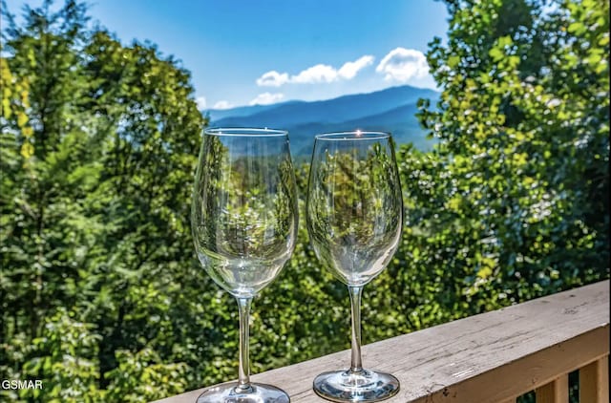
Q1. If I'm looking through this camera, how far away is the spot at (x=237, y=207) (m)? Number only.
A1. 0.664

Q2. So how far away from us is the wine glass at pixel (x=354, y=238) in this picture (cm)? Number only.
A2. 70.0

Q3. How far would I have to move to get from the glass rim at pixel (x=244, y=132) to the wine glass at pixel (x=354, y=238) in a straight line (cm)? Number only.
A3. 12.3

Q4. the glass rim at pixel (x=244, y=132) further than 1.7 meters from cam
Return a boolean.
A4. False

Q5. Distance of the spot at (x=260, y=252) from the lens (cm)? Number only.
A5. 67.2

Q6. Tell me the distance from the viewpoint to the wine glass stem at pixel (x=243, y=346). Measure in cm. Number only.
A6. 69.7

